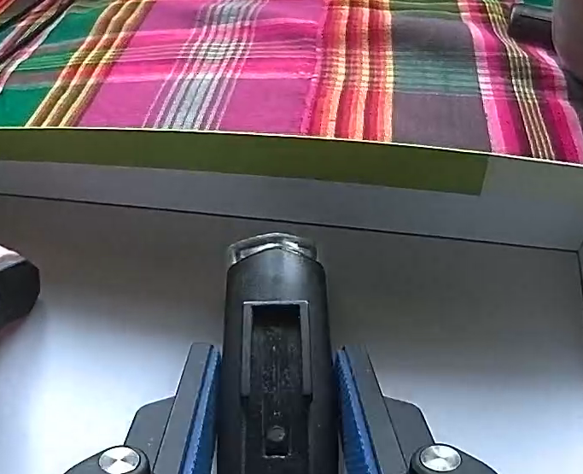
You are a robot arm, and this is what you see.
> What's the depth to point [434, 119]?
18.9 cm.
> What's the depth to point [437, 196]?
14.0 cm.
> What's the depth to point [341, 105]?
19.8 cm.
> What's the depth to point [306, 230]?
15.9 cm.
